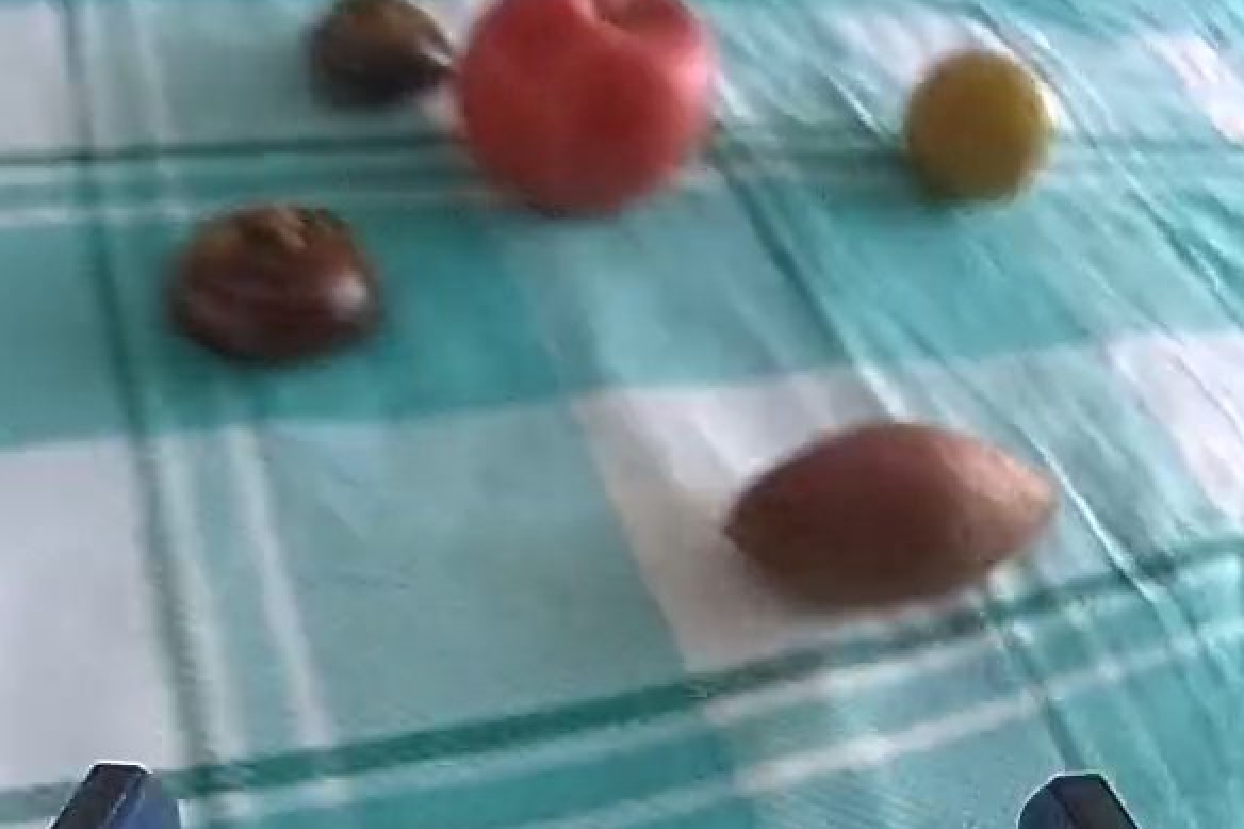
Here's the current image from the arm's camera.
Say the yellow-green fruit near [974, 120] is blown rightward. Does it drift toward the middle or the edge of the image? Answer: the edge
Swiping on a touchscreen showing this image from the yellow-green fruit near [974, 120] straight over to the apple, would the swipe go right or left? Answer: left
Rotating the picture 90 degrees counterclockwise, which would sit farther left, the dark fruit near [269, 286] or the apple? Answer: the apple
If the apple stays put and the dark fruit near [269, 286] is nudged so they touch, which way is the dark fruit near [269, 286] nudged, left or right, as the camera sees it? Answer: right
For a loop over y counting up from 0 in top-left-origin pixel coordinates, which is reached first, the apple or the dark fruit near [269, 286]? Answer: the apple
